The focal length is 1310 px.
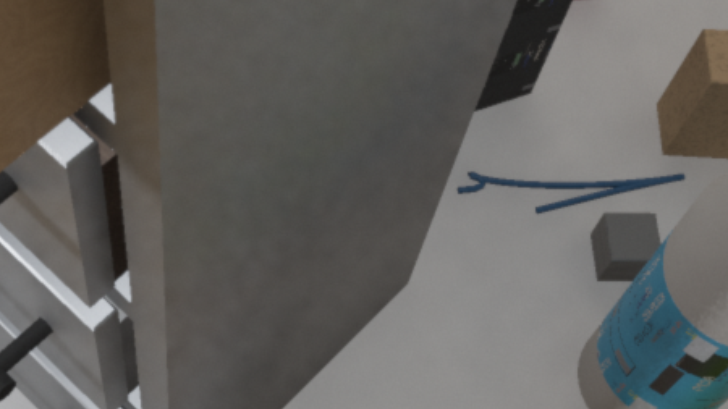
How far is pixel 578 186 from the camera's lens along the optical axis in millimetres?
805

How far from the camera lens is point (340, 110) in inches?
17.01

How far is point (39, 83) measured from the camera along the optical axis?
0.320m

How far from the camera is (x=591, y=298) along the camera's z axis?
0.776 metres

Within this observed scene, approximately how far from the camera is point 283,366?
0.644m

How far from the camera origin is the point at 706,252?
1.897ft

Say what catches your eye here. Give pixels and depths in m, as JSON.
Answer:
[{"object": "cube", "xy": [623, 244], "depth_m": 0.759}]

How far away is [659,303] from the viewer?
627 mm
